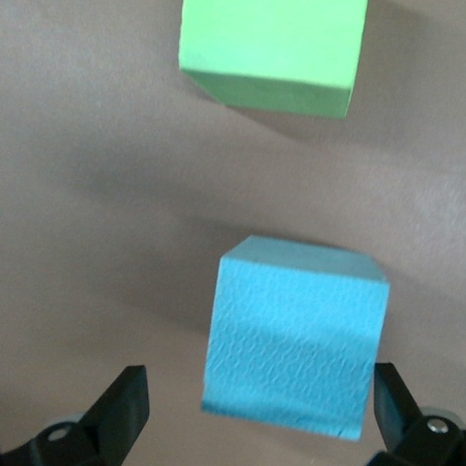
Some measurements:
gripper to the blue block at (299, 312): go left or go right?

Right

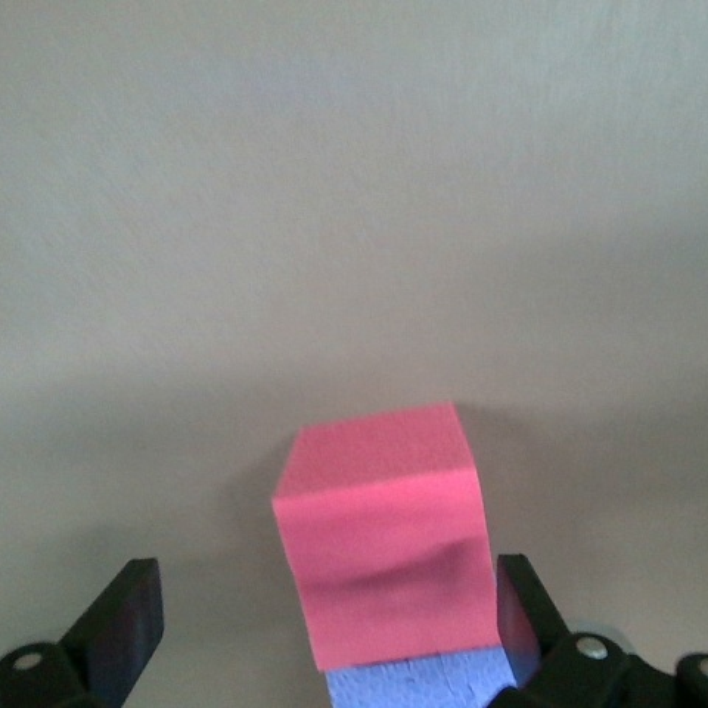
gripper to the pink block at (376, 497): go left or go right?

Right

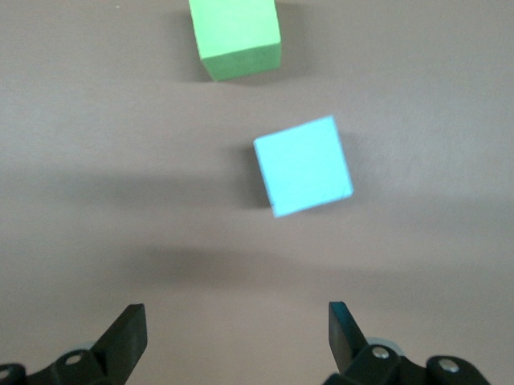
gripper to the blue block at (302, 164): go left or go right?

Right

